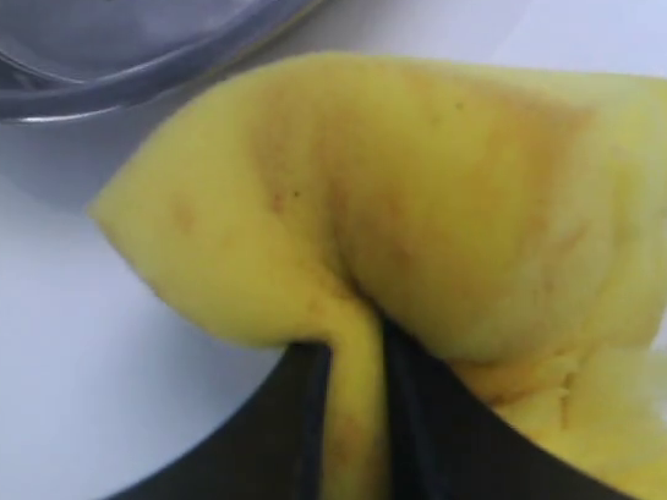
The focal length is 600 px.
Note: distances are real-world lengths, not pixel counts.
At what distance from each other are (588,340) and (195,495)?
9.1 cm

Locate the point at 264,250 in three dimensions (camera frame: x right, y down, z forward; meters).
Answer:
(-0.012, 0.000, 0.105)

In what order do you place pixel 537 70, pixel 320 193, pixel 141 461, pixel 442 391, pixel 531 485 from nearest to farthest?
pixel 531 485 < pixel 442 391 < pixel 320 193 < pixel 537 70 < pixel 141 461

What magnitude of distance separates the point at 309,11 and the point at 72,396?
0.399ft

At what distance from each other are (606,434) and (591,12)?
0.294 ft

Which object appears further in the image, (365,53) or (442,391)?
(365,53)

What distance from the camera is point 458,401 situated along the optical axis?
85 mm

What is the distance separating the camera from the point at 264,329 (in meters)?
0.105

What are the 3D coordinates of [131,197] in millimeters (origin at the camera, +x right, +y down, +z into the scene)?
(-36, -10, 110)

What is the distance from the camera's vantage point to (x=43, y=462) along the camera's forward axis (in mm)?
173

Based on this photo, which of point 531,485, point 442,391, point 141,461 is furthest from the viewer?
point 141,461

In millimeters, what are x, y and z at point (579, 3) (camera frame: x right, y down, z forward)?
(54, -55, 131)

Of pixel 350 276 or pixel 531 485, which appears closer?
pixel 531 485

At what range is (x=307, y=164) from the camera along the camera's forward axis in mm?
108

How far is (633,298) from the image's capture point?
0.123 m

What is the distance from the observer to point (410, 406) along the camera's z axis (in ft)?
0.280

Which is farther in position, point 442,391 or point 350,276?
point 350,276

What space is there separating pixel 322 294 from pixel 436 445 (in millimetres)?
38

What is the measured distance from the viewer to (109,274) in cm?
16.9

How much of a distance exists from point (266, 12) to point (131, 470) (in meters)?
0.121

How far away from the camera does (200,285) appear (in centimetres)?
10.6

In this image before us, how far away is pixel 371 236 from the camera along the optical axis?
108mm

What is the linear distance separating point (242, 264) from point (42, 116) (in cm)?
6.3
